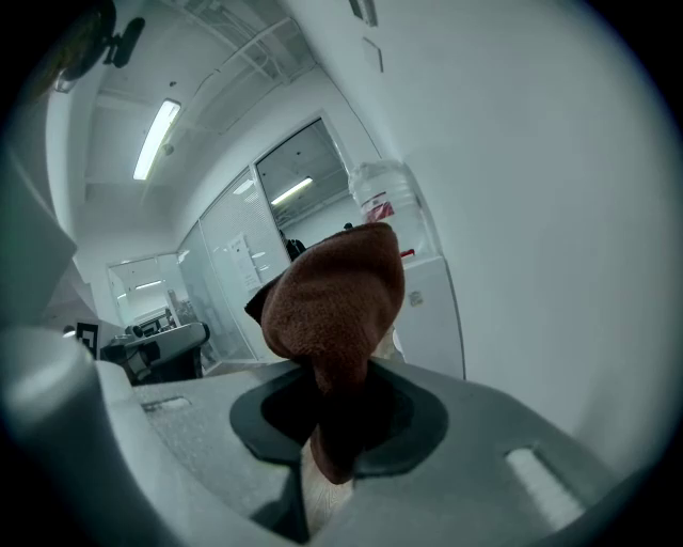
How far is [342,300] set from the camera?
7.9 centimetres

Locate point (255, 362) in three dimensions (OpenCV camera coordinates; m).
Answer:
(-1.361, 1.356, 2.146)

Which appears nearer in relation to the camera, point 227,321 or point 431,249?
point 431,249

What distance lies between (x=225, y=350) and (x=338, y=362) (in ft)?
11.109

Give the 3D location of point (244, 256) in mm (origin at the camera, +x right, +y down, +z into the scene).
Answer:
(-1178, -218, 1752)

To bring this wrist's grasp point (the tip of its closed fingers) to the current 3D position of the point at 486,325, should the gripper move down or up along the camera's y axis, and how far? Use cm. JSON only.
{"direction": "down", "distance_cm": 9.0}

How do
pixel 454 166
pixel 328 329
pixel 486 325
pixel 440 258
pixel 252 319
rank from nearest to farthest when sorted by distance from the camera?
1. pixel 328 329
2. pixel 454 166
3. pixel 486 325
4. pixel 440 258
5. pixel 252 319

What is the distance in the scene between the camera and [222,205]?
1.723m

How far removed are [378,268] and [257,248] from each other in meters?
1.890

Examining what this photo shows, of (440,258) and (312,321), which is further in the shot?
(440,258)

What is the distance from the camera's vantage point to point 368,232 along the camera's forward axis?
95 mm

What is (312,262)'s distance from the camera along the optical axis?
0.283ft

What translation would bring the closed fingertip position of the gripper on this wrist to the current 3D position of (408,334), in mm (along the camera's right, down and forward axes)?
(291, 209, 551)

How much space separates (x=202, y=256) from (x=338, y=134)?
2.500 meters

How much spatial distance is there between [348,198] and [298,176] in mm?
1585

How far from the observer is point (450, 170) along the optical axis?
0.935 ft

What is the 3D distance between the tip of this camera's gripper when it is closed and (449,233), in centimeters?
52.4

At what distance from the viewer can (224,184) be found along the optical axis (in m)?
1.631

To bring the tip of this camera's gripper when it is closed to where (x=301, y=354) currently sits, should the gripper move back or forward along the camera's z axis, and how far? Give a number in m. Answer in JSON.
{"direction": "back", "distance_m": 0.036}

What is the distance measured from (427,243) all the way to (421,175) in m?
0.278

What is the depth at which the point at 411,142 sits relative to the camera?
16.06 inches

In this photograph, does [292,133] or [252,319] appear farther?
[252,319]

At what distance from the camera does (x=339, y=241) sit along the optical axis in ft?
0.298

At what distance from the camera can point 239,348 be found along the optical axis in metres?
2.205

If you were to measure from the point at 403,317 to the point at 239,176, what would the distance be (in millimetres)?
2226

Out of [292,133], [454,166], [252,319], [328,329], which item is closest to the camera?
[328,329]

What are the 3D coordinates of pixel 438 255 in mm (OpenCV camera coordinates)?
(377, -77, 589)
